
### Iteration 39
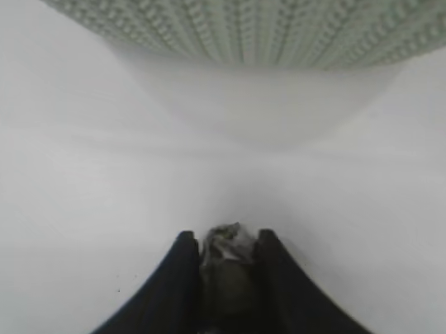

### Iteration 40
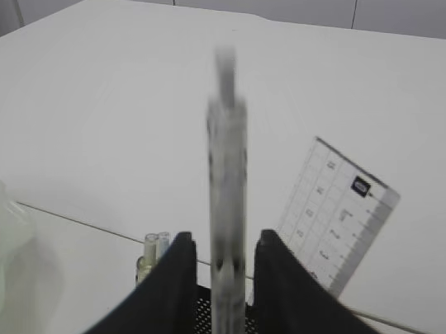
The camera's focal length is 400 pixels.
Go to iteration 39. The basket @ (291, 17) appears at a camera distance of 3.3 inches.
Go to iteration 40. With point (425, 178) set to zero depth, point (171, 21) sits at 16.2 inches.
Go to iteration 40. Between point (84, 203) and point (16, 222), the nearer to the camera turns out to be point (16, 222).
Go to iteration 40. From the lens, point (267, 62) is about 25.4 inches away.
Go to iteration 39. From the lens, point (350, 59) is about 4.3 inches away.
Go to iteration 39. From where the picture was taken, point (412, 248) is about 5.0 inches away.
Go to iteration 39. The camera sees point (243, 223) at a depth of 5.2 inches.
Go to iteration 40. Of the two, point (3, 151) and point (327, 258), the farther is point (3, 151).
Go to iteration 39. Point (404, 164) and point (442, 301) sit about 1.7 inches from each other.
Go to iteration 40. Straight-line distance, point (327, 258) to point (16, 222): 11.0 inches.
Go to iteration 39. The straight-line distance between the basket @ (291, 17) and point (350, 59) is 1.3 inches.
